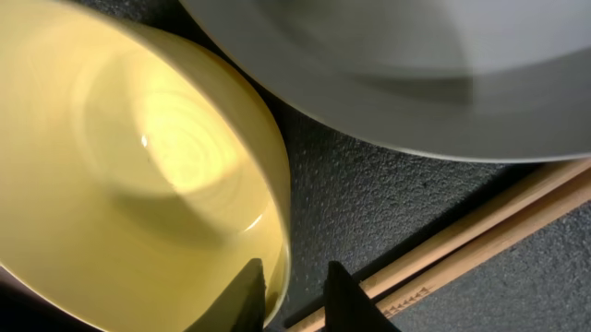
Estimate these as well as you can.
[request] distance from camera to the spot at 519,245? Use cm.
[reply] 11.2 centimetres
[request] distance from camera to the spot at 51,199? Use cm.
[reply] 12.1 centimetres
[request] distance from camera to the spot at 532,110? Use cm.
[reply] 9.0 centimetres
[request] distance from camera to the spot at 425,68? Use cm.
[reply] 9.2 centimetres
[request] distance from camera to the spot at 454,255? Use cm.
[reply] 11.9 centimetres
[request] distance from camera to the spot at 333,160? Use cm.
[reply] 11.4 centimetres
